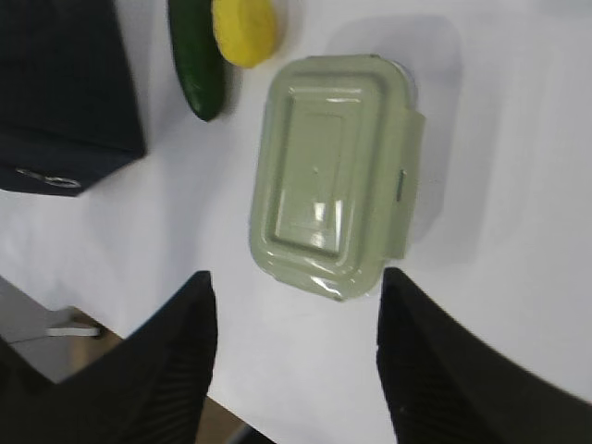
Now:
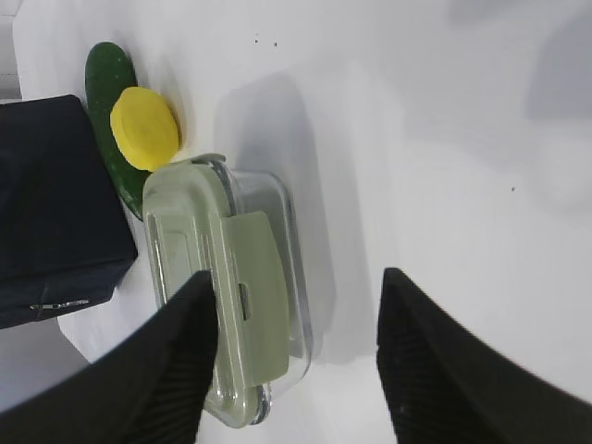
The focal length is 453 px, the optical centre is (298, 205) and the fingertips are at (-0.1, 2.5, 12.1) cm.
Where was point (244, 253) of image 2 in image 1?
[412, 145]
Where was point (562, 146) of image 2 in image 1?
out of view
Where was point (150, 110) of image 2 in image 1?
[262, 6]
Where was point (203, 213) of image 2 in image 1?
[385, 100]
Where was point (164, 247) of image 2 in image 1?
[295, 128]
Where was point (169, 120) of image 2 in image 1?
[272, 23]
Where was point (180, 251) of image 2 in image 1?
[326, 131]
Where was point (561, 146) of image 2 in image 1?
out of view
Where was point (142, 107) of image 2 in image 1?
[257, 1]
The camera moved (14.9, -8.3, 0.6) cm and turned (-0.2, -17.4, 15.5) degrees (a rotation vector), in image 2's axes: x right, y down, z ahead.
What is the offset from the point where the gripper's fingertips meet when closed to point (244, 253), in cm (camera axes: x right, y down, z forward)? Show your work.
Same point in image 1: (412, 145)
Lens distortion: small
Corrected for the turn = (412, 145) rotated by (0.2, 17.4, -15.5) degrees = (549, 83)
Disparity in x = 549 - 244 = 305 px
Pixels from centre = 549 - 298 = 251 px
Depth = (focal length * move right - pixels from centre * move ahead) / disparity = (453 * 14.9 - 251 * 0.6) / 305 = (6749.7 - 150.6) / 305 = 6599.1 / 305 = 21.6 cm
Right of the camera = (x - centre x) * depth / focal length = (244 - 298) * 21.6 / 453 = -2.6 cm
Down from the camera = (y - centre y) * depth / focal length = (253 - 205) * 21.6 / 453 = 2.3 cm
Offset = (right, down, depth) - fingertips = (-2.6, 2.3, 21.6) - (-0.1, 2.5, 12.1) = (-2.5, -0.2, 9.5) cm
Between the fingers? no
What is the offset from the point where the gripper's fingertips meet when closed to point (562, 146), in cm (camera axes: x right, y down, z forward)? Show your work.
Same point in image 1: out of view, so can't triangulate
Estimated depth: about 14.5 cm
Right of the camera = (x - centre x) * depth / focal length = (562 - 298) * 14.5 / 453 = 8.5 cm
Down from the camera = (y - centre y) * depth / focal length = (146 - 205) * 14.5 / 453 = -1.9 cm
Offset = (right, down, depth) - fingertips = (8.5, -1.9, 14.5) - (-0.1, 2.5, 12.1) = (8.6, -4.4, 2.4) cm
Between the fingers? no
